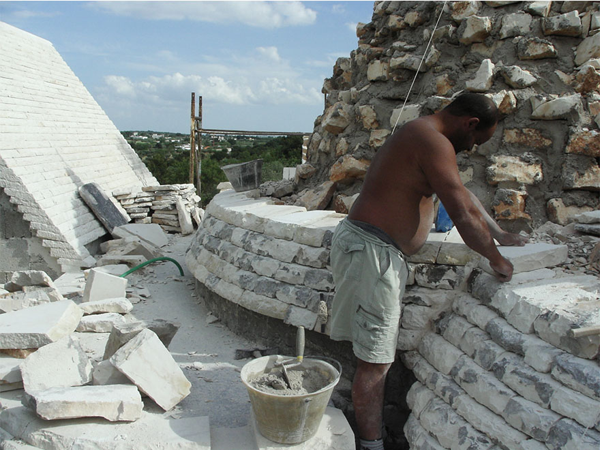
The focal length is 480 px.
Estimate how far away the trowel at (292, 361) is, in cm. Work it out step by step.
Edges: (303, 326), (284, 380)
True span ≈ 36.1 cm
Span in the image = √((303 - 284)² + (380 - 326)²) = 57 px
Depth = focal length · true span / span in the image = 480 · 36.1 / 57 = 304.0 cm
